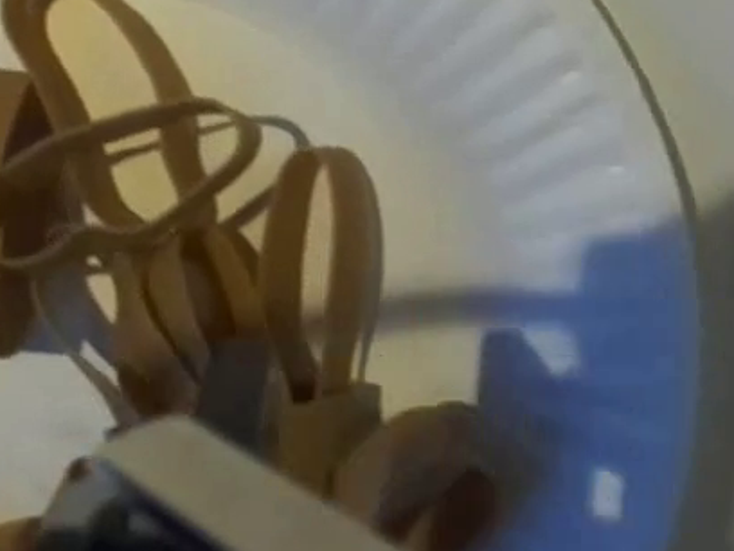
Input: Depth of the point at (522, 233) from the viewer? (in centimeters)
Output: 25.0 centimeters
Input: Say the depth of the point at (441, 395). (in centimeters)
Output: 26.1 centimeters
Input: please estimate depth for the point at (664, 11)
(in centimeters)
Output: 24.5 centimeters
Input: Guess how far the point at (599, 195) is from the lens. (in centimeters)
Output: 24.3 centimeters
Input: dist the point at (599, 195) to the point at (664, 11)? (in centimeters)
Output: 3.7 centimeters
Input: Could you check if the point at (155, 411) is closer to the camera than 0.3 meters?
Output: yes
